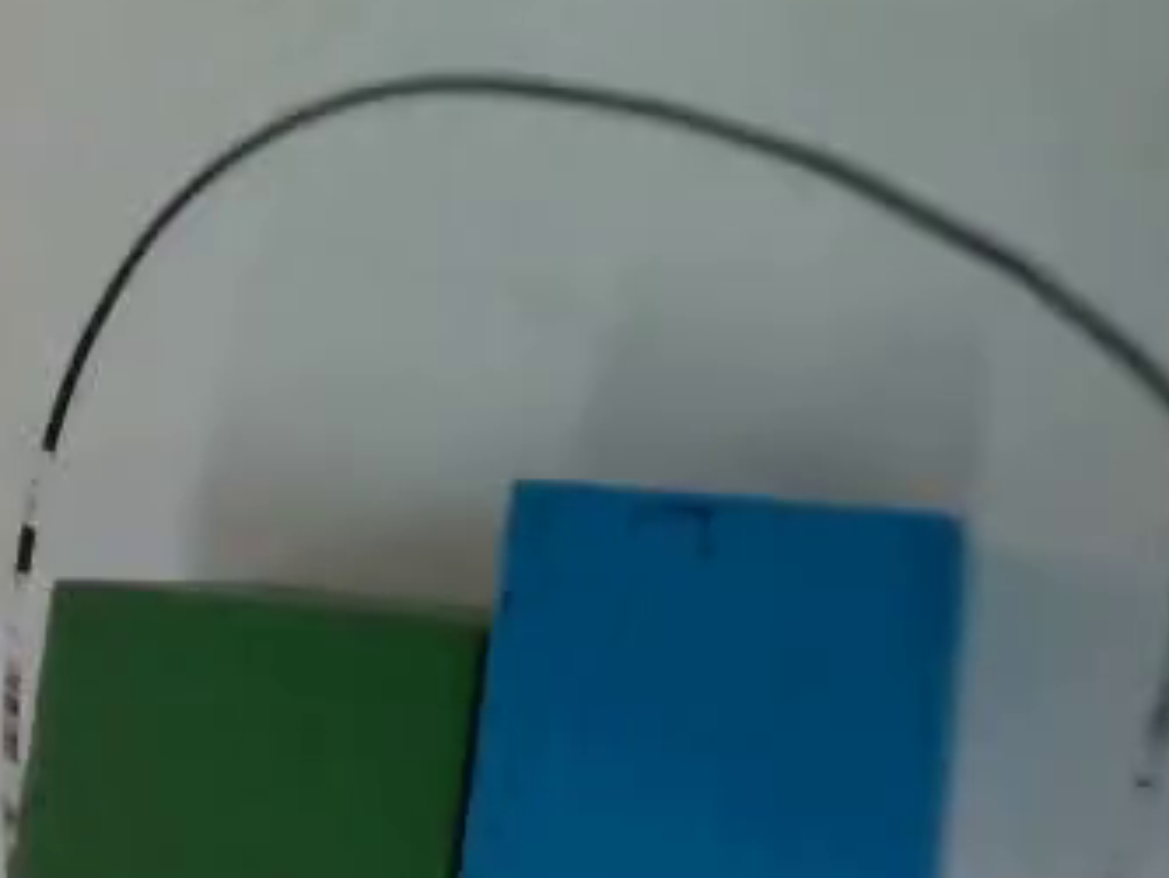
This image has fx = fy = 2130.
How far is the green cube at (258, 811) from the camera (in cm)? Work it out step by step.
True span ≈ 5.0 cm
Endpoints: (24, 809), (462, 813)
Span in the image = √((462 - 24)² + (813 - 809)²) = 438 px
Depth = focal length × true span / span in the image = 2130 × 5.0 / 438 = 24.3 cm
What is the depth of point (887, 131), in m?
0.283
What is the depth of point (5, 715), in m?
0.292
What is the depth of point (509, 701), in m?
0.226
